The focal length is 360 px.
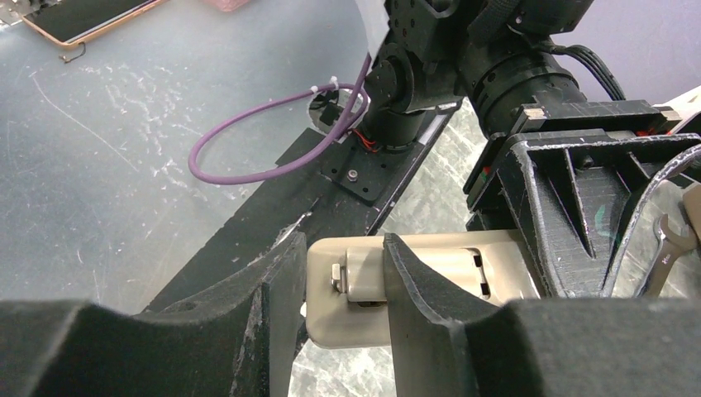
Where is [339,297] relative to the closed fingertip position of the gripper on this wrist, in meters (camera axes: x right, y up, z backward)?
(-0.002, -0.023, -0.001)

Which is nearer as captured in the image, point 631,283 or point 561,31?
point 561,31

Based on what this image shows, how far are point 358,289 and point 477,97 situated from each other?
16.1 cm

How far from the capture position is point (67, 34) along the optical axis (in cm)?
43.4

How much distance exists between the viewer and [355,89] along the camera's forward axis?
0.358 meters

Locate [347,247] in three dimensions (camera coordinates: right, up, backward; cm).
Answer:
(-0.4, -2.3, -15.9)

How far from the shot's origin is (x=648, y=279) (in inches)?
15.54

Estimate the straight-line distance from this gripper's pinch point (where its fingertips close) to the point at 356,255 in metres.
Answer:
0.009

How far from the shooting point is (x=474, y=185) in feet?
0.667

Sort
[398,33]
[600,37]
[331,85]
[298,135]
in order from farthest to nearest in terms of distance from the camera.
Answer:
1. [600,37]
2. [331,85]
3. [298,135]
4. [398,33]

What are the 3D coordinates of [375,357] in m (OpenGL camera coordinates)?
(0.016, -0.138, -0.308)

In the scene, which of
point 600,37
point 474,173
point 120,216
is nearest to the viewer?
point 474,173

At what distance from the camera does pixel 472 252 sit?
160 mm

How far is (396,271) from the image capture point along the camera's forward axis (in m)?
0.102

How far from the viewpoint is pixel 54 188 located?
1.103ft

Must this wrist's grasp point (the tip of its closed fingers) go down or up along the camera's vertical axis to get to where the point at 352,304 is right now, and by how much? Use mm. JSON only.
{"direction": "down", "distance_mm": 26}

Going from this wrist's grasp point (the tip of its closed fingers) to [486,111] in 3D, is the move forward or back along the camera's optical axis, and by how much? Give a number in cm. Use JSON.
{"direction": "forward", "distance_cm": 7.4}

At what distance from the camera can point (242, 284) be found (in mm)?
92

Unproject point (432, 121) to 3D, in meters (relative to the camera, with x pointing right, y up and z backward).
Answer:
(0.098, 0.098, -0.464)

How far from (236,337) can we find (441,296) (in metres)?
0.044

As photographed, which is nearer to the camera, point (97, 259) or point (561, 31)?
point (561, 31)

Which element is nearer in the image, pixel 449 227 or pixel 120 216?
pixel 120 216

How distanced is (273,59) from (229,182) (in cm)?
22.7

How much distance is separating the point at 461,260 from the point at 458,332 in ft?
0.382

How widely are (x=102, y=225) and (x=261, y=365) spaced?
1.059ft

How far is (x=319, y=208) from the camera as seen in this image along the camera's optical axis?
372 millimetres

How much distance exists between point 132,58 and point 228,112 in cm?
14.9
